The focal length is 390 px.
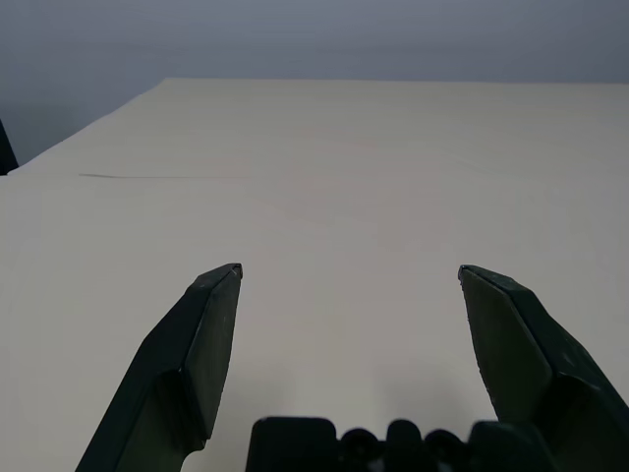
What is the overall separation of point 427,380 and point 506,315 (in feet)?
0.352

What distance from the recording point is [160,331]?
0.083 m

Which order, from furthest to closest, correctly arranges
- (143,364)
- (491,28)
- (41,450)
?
1. (491,28)
2. (41,450)
3. (143,364)

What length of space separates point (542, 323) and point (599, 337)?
6.46 inches

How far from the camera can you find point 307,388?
0.596ft

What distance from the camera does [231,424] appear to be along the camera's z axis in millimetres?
167

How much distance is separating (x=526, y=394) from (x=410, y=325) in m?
0.136

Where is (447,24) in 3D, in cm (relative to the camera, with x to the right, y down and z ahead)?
(22.7, -36.6, 65.9)

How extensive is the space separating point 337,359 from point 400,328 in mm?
41

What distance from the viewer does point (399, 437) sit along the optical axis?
0.203ft

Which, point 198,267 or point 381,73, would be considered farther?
point 381,73

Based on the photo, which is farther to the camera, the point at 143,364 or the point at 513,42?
the point at 513,42

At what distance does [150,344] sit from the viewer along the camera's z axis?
0.079 meters

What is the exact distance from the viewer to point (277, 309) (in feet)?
0.742

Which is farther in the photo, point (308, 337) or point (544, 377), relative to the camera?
point (308, 337)

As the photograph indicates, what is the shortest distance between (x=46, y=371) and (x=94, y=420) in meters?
0.044

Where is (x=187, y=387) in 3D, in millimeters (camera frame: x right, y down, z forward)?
(-25, 30, 77)

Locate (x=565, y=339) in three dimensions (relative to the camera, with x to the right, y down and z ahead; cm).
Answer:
(5.2, 2.1, 8.0)

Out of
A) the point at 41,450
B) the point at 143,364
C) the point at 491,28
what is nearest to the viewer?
the point at 143,364

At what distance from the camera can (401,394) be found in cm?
17.9

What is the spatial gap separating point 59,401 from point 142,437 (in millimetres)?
146

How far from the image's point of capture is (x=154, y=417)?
70 millimetres

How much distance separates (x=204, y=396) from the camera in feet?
0.278
